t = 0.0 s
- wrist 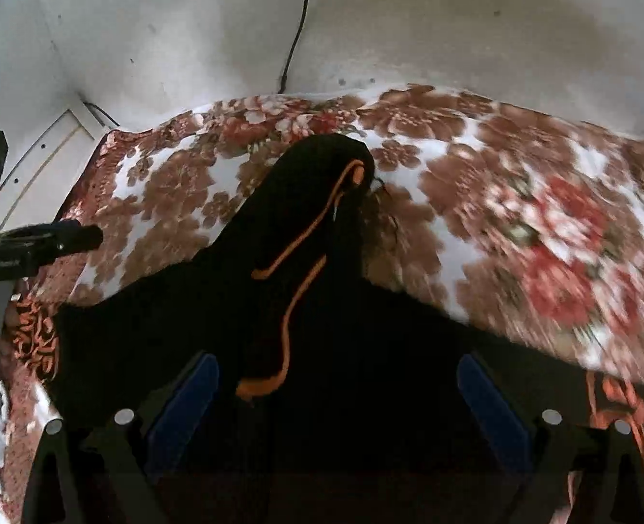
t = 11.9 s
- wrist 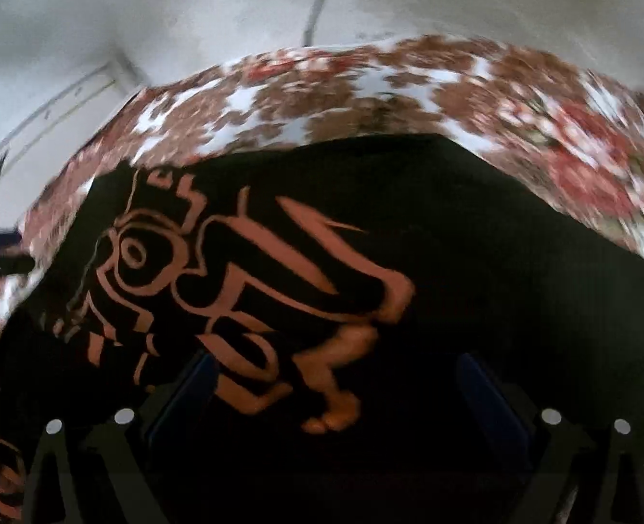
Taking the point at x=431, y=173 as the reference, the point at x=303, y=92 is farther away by 27.1 centimetres.
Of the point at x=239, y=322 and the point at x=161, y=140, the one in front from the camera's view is the point at x=239, y=322.
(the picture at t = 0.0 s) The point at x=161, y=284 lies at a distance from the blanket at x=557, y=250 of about 62.8 centimetres.
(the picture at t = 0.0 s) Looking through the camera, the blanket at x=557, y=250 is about 36.4 centimetres away.
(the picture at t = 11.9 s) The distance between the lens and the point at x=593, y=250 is 17.9 centimetres.
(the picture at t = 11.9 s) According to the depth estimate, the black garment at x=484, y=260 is 18.2 centimetres from the camera.
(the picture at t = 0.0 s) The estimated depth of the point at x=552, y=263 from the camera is 35.6 centimetres.
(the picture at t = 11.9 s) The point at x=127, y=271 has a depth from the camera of 21.1 centimetres.
